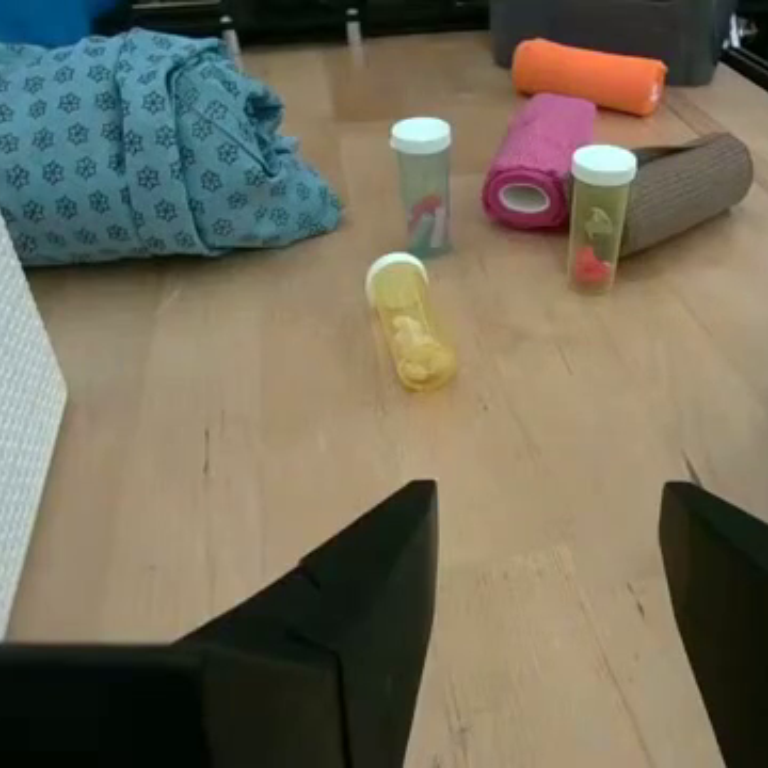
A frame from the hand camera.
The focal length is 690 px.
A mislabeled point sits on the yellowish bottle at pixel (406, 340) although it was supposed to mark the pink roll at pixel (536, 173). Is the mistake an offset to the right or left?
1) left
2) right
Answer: 1) left
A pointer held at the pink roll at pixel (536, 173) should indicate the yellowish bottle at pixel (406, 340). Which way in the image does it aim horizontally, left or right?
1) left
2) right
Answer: 1) left
